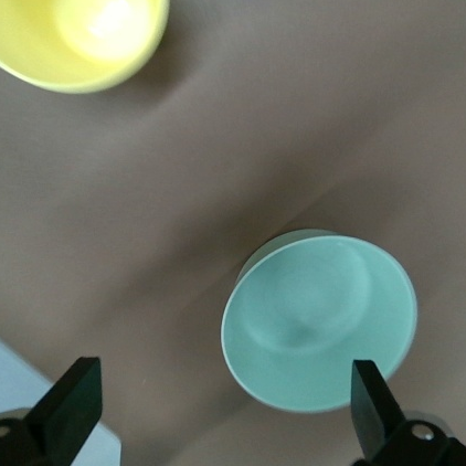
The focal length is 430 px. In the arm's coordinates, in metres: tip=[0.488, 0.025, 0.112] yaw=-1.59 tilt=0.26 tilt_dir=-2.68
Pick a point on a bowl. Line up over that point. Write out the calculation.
Bowl: pixel (318, 317)
Going straight down, the gripper lands at: (216, 247)
Error right in the picture ≈ 0.067 m
Error up in the picture ≈ -0.057 m
Picture right, in the arm's axes = (cos(yaw), sin(yaw)) = (cos(-1.59), sin(-1.59)) = (-0.019, -1.000)
Picture up, in the arm's axes = (-sin(yaw), cos(yaw)) = (1.000, -0.019)
Move = error right × picture right + error up × picture up = 0.067 × (-0.019, -1.000) + (-0.057) × (1.000, -0.019) = (-0.058, -0.066) m
Goal = tip + move = (0.488, 0.025) + (-0.058, -0.066) = (0.430, -0.041) m
Length of the move = √((-0.058)² + (-0.066)²) = 0.088 m
Lined up before the move (within 0.02 m)? 0.088 ≥ 0.02, so no
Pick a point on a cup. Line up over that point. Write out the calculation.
Cup: pixel (53, 8)
Going straight down, the gripper lands at: (216, 247)
Error right in the picture ≈ -0.075 m
Error up in the picture ≈ 0.140 m
Picture right, in the arm's axes = (cos(yaw), sin(yaw)) = (cos(-1.59), sin(-1.59)) = (-0.019, -1.000)
Picture up, in the arm's axes = (-sin(yaw), cos(yaw)) = (1.000, -0.019)
Move = error right × picture right + error up × picture up = -0.075 × (-0.019, -1.000) + 0.140 × (1.000, -0.019) = (0.141, 0.072) m
Goal = tip + move = (0.488, 0.025) + (0.141, 0.072) = (0.629, 0.097) m
Length of the move = √(0.141² + 0.072²) = 0.158 m
Lined up before the move (within 0.02 m)? 0.158 ≥ 0.02, so no
